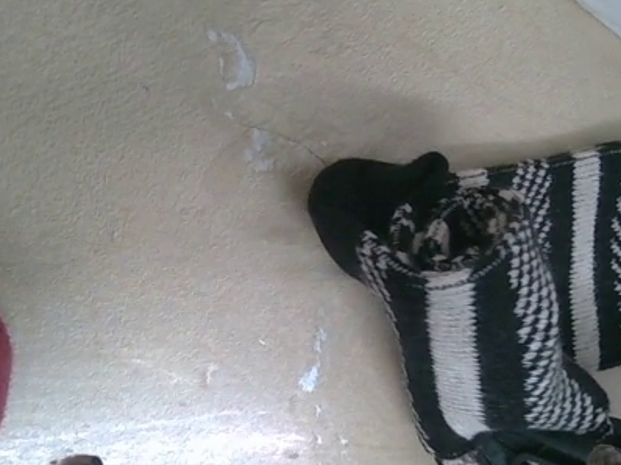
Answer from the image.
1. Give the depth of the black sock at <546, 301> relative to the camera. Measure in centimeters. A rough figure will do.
14 centimeters
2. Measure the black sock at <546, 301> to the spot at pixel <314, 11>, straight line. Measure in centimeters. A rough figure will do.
9 centimeters
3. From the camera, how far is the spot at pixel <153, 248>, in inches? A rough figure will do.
6 inches
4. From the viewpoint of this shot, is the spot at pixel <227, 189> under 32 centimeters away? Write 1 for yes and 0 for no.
1
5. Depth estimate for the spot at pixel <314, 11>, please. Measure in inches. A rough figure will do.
6 inches
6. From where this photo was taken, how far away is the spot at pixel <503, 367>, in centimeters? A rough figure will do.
15 centimeters
